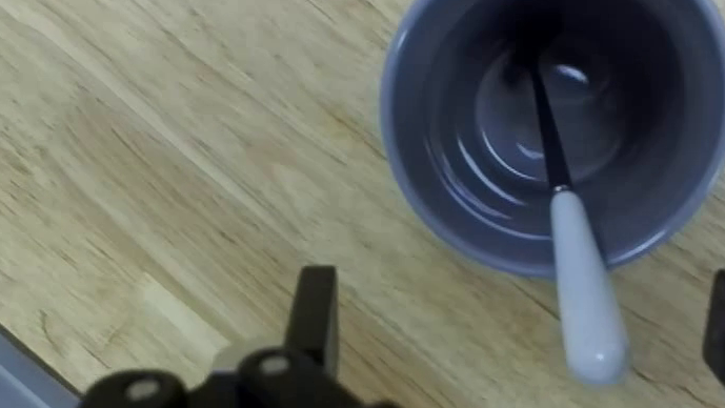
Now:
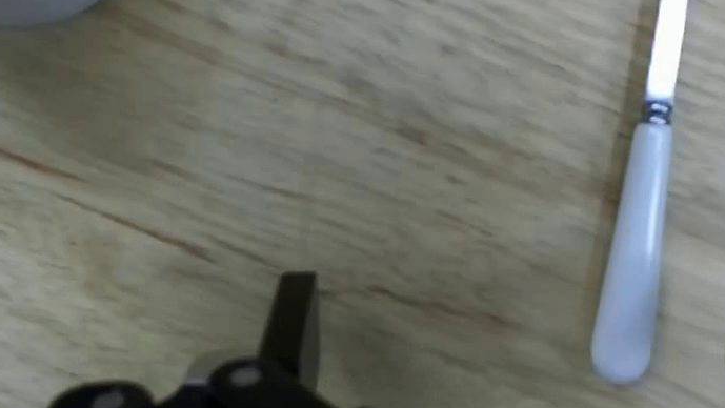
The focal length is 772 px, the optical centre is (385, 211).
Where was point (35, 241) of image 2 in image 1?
[495, 305]
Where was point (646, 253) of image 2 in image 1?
out of view
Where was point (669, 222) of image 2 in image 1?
out of view
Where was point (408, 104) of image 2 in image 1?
out of view
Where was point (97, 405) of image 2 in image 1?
on the gripper
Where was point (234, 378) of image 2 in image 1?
on the gripper
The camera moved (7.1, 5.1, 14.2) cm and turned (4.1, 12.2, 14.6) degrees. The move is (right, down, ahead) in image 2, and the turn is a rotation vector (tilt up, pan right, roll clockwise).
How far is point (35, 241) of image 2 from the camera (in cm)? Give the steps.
In image 1: (495, 305)
Lens distortion: small
Corrected for the turn = (495, 305) rotated by (-4.1, -12.2, -14.6) degrees = (359, 350)
Parallax in x = 359 - 35 = 324 px
Pixels from centre = 359 - 385 = -26 px
Depth = (focal length × move right - pixels from centre × move ahead) / parallax = (772 × 7.1 - (-26) × 14.2) / 324 = (5481.2 - (-369.2)) / 324 = 5850.4 / 324 = 18.1 cm
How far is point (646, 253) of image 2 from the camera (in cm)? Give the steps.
In image 1: out of view, so can't triangulate
Depth by eye ≈ 17.9 cm
